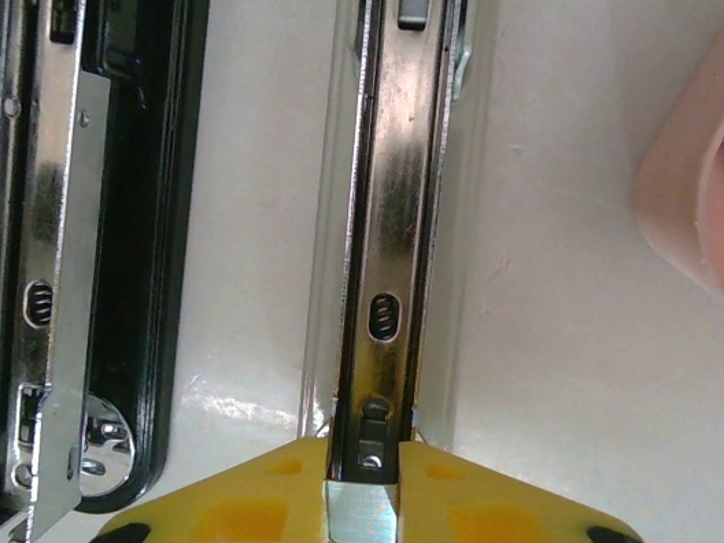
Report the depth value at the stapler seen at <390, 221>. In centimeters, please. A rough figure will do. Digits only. 9
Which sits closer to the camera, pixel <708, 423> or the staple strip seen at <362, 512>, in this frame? staple strip seen at <362, 512>
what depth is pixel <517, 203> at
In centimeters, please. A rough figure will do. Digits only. 12
